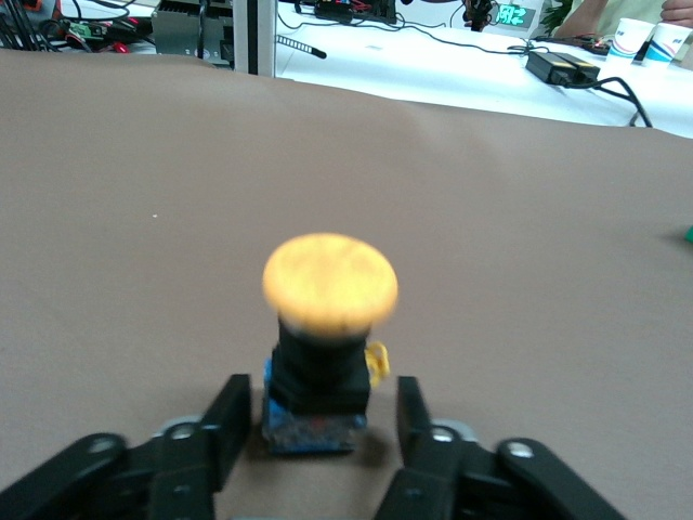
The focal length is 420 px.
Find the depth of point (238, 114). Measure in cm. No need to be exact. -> Approx. 39 cm
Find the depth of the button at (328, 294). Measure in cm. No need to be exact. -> Approx. 11 cm
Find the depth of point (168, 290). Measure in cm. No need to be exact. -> Approx. 20 cm
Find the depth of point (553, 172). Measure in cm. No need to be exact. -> Approx. 38 cm
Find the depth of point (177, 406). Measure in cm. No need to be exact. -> Approx. 16 cm
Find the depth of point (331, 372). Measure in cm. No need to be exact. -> Approx. 12 cm
